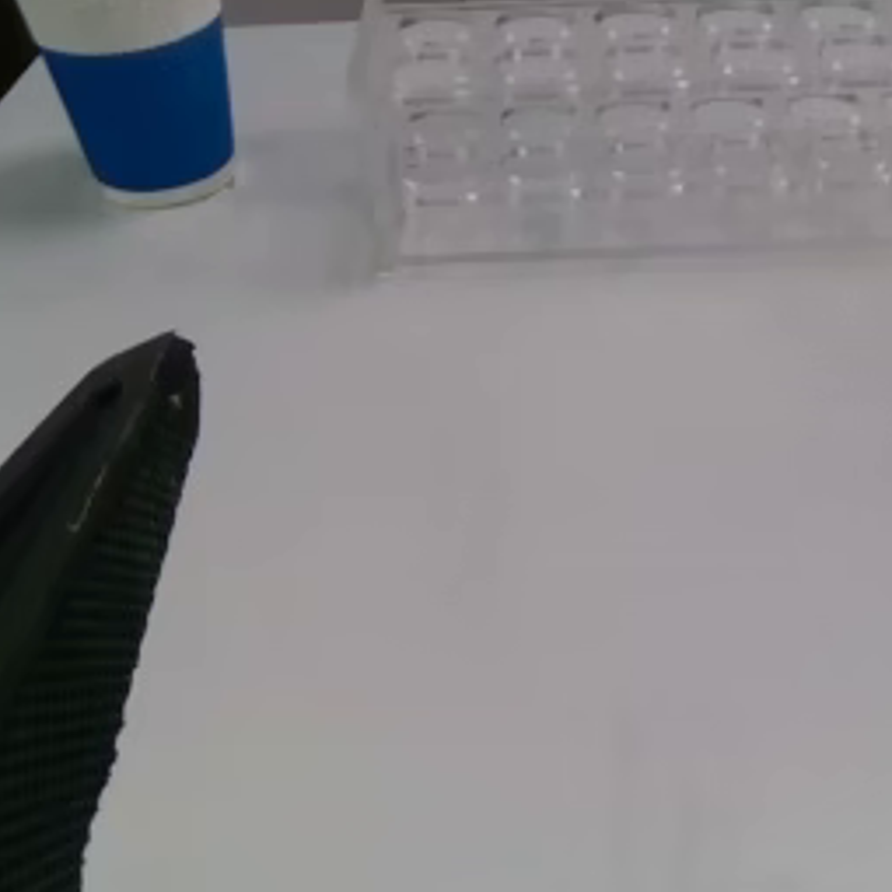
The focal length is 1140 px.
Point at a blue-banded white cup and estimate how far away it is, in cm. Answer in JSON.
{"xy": [127, 36], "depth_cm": 40.6}
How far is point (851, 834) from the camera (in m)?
0.244
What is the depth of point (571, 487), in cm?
32.7
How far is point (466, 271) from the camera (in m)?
0.415
